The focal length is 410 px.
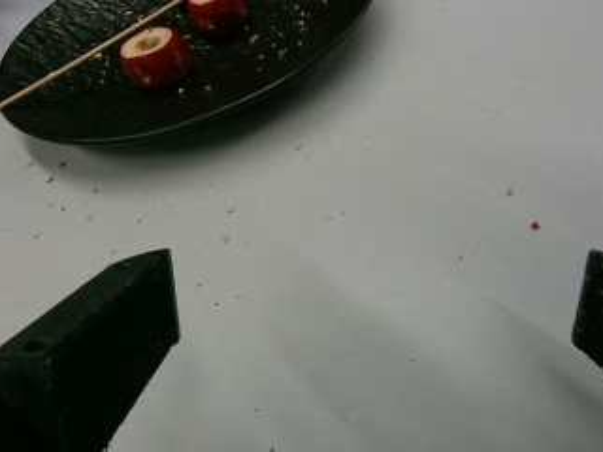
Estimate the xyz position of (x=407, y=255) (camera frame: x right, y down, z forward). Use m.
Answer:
(0.035, 0.010, 0.133)

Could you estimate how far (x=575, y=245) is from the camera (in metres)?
0.120

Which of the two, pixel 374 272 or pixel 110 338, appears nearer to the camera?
pixel 110 338

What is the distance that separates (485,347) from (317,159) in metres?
0.096

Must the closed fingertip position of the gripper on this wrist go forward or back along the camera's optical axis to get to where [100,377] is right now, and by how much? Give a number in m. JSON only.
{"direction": "back", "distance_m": 0.047}

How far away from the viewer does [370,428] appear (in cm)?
10.6

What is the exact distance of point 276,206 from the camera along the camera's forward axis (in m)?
0.159

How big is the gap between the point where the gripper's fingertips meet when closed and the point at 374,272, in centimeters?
2.3

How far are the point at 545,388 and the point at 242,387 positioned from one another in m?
0.084

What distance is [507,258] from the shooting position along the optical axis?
12.3cm

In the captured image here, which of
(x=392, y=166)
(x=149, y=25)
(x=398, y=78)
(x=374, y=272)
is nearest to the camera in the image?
(x=374, y=272)

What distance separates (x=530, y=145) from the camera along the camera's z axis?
14.5 cm

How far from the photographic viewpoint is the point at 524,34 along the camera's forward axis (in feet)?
0.597

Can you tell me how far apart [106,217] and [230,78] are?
0.083 meters

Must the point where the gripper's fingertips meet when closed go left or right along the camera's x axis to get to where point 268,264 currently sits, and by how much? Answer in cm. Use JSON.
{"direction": "left", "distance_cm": 3.0}

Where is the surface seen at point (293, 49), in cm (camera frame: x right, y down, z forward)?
(-0.4, -8.2, 19.2)

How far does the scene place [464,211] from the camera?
13.7 centimetres

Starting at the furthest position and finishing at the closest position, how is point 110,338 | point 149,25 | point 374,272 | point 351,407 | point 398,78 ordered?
point 149,25, point 398,78, point 374,272, point 351,407, point 110,338

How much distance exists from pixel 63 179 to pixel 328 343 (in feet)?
0.504

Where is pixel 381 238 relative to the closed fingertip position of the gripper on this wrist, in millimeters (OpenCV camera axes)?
(9, -4, 28)

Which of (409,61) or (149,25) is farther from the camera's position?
(149,25)

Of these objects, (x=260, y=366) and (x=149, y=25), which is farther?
(x=149, y=25)

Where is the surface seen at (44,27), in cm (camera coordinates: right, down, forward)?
(-15.3, -11.9, 25.7)

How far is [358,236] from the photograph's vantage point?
0.465 feet

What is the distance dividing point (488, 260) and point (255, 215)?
0.279ft

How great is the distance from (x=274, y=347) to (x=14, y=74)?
0.695 ft

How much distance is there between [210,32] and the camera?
0.225 m
